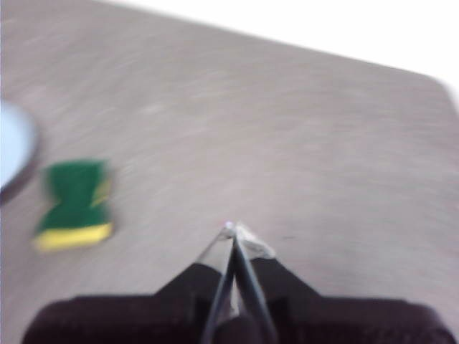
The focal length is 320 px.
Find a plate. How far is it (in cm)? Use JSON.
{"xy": [13, 150], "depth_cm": 41.6}
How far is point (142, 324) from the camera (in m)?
0.052
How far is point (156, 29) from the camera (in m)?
0.704
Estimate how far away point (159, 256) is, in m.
0.376
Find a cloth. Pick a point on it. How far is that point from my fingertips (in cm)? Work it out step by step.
Where the fingertips would meet: at (234, 233), depth ~ 13.4 cm
Cloth: at (75, 203), depth ~ 36.1 cm
Ahead = object depth - fingertip depth = 36.1 - 13.4 = 22.7 cm
Right of the fingertips ~ -17.7 cm
Down from the fingertips ~ 1.0 cm
Straight-line distance = sqrt(ahead**2 + right**2 + down**2) = sqrt(22.7**2 + (-17.7)**2 + 1.0**2) = 28.8 cm
